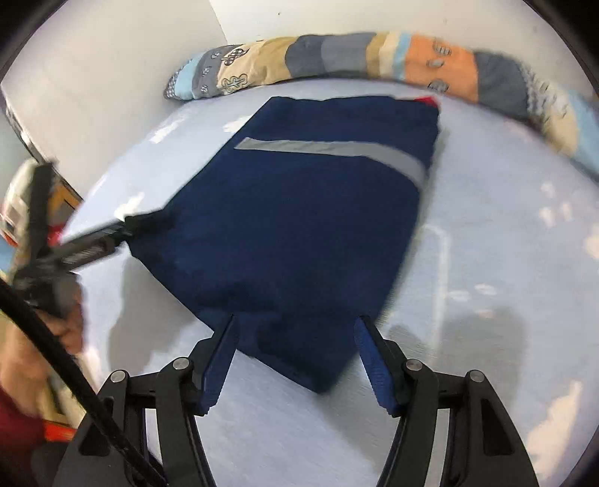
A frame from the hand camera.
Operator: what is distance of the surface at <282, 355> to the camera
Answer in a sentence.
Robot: Along the camera's viewing axis, the surface at <282, 355> is 149 millimeters out.
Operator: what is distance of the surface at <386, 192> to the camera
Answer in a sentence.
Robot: Along the camera's viewing axis, the surface at <386, 192> is 168 millimeters out.
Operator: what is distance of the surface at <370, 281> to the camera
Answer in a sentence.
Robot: Along the camera's viewing axis, the surface at <370, 281> is 160 millimeters out.
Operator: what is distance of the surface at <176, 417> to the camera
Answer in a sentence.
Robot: Along the camera's viewing axis, the surface at <176, 417> is 47 millimeters out.
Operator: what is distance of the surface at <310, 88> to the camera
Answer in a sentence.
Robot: Along the camera's viewing axis, the surface at <310, 88> is 451 millimeters out.
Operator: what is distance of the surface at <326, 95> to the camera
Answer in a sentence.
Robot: Along the camera's viewing axis, the surface at <326, 95> is 408 millimeters out.
